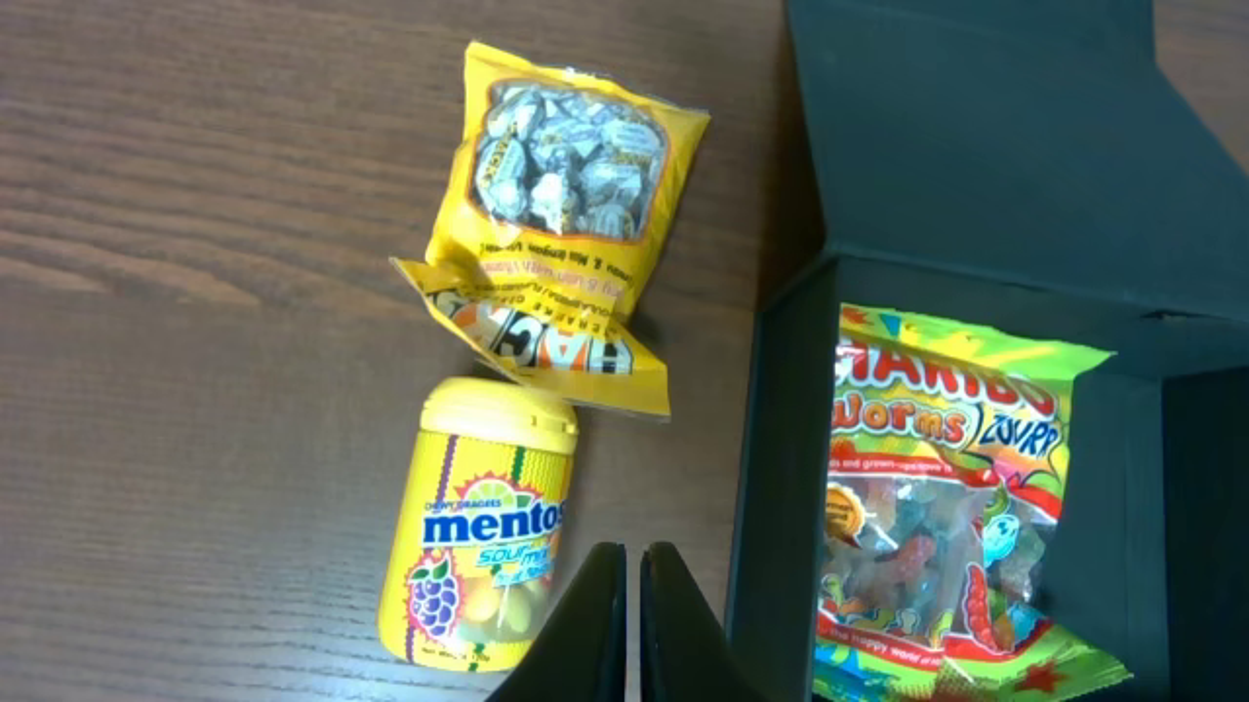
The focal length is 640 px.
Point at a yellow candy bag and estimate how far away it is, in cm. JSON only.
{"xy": [574, 155], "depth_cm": 25.6}
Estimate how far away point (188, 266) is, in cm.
26.4
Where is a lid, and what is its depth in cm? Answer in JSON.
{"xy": [492, 410], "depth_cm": 21.1}
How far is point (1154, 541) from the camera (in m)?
0.282
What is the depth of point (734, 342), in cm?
28.3
